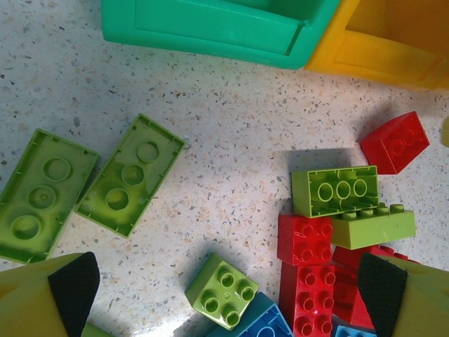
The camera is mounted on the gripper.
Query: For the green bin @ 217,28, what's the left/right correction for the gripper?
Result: 0.7 centimetres left
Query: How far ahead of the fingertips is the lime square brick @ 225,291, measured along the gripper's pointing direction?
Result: 4.4 centimetres
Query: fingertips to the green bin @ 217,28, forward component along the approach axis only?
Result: 9.6 centimetres
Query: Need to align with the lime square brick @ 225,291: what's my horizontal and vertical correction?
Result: 0.1 centimetres left, 6.6 centimetres down
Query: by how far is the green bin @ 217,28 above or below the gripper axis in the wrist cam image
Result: 7.3 centimetres up
